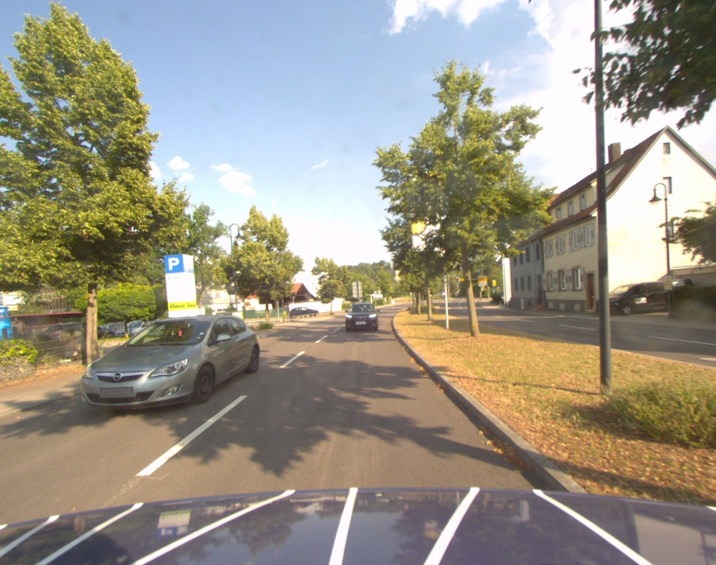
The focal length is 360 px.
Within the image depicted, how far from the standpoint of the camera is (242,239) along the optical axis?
2310cm

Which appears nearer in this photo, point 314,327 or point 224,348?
point 224,348

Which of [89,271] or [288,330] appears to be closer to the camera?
[89,271]

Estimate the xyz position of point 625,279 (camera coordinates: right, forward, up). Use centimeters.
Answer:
(1788, 2441, 11)

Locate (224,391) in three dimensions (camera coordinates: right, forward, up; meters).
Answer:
(-2.78, 7.18, -2.24)

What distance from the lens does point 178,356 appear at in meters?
5.81

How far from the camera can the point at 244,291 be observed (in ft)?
78.6

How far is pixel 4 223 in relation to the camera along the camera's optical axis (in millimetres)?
7691

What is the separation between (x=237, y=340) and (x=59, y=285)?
5.00 metres

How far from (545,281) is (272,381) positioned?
106 ft

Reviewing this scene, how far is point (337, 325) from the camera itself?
1059 inches

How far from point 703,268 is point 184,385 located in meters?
28.5

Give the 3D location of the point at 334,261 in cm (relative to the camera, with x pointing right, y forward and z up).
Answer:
(-334, 4909, 278)

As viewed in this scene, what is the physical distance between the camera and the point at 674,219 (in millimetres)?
19789

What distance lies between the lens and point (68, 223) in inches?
325

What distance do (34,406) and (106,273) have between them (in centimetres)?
437

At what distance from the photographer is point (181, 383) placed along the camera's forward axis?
523 cm

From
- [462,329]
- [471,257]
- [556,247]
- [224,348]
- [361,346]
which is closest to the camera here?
[224,348]

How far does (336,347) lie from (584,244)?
22.1 m

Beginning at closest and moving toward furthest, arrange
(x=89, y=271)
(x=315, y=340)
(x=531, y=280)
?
(x=89, y=271)
(x=315, y=340)
(x=531, y=280)

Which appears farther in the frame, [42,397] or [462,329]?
[462,329]

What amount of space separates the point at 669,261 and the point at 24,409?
32126mm

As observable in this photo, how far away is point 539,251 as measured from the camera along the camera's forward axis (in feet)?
116
